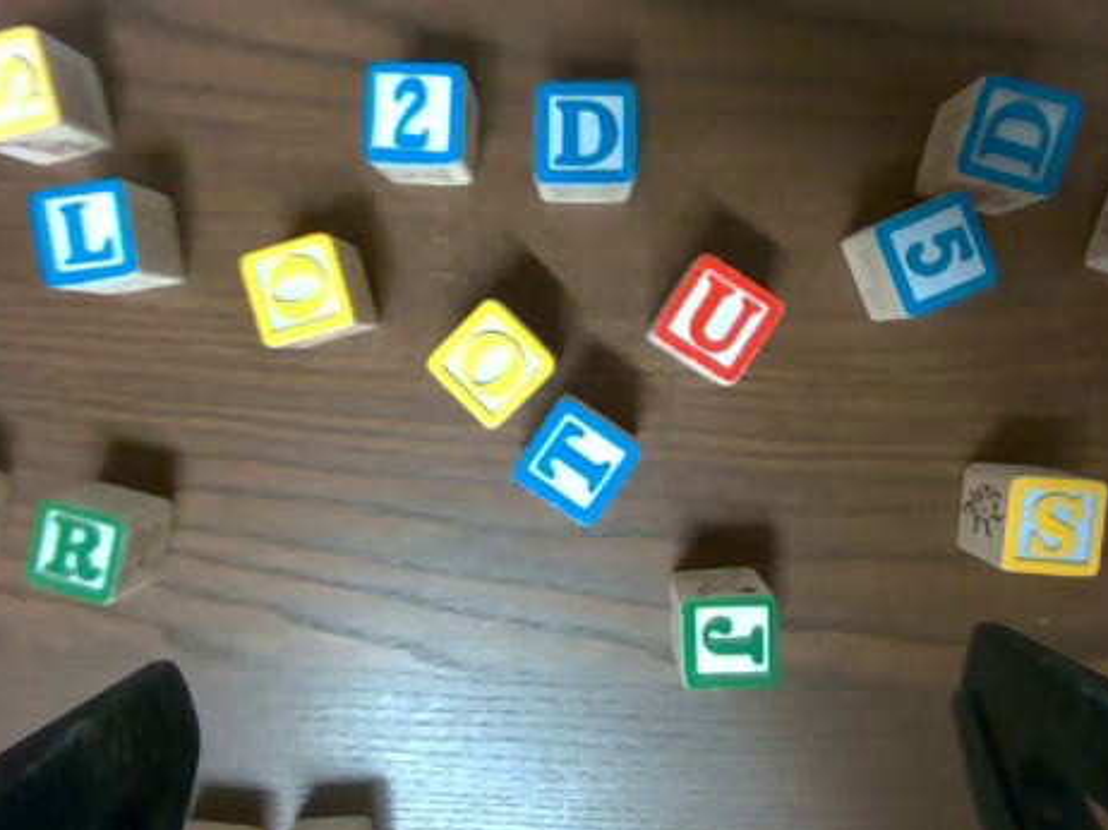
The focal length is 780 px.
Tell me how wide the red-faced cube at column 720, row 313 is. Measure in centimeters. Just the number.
3.1
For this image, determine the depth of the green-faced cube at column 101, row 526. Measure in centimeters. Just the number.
24.9
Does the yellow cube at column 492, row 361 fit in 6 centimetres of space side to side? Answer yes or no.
Yes
